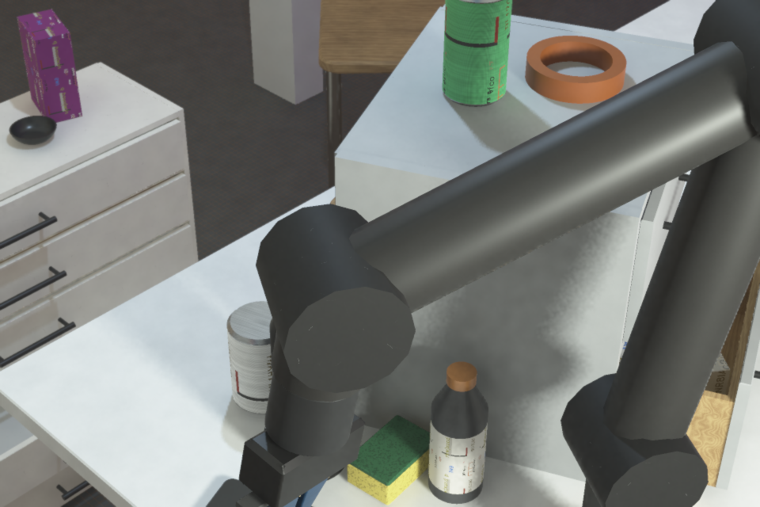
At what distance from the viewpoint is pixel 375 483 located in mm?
1362

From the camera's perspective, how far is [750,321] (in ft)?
4.598

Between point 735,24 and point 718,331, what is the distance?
25.0cm

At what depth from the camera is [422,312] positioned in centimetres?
134.0

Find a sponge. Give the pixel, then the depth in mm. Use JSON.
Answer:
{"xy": [391, 459], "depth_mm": 1374}

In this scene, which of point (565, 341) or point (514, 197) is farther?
point (565, 341)

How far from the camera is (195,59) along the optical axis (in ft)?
12.425

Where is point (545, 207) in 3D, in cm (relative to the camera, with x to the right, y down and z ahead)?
(11.6, -3.2, 92.3)

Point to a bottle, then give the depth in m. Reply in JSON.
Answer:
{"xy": [457, 437], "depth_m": 1.314}

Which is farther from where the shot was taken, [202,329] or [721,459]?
[202,329]

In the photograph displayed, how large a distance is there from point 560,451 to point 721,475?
0.544 feet

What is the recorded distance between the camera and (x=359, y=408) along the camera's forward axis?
1.453 meters

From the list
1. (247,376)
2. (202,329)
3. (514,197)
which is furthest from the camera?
(202,329)

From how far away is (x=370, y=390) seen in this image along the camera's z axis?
1431 mm

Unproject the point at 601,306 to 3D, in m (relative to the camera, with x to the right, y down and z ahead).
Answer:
(0.212, 0.051, 1.258)

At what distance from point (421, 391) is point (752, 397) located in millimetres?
395

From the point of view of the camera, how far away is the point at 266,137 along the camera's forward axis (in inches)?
135.80

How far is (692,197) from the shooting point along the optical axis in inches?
39.50

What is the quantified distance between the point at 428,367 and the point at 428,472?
0.110m
